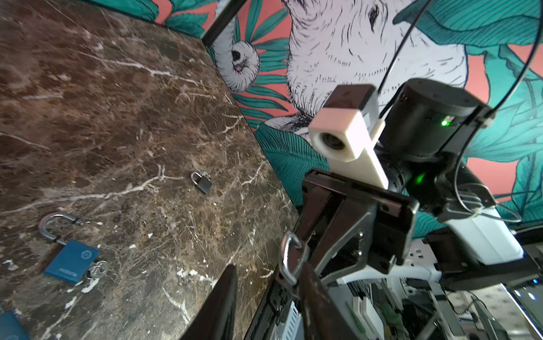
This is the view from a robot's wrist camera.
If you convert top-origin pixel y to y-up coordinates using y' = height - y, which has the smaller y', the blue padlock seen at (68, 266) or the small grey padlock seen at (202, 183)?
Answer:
the blue padlock
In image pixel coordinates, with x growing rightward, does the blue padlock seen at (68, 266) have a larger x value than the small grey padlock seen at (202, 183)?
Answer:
no
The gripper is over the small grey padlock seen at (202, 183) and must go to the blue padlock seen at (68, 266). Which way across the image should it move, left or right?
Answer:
left
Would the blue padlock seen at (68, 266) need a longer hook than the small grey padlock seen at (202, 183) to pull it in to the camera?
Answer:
no
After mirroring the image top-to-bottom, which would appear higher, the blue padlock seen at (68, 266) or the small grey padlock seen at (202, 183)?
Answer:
the blue padlock
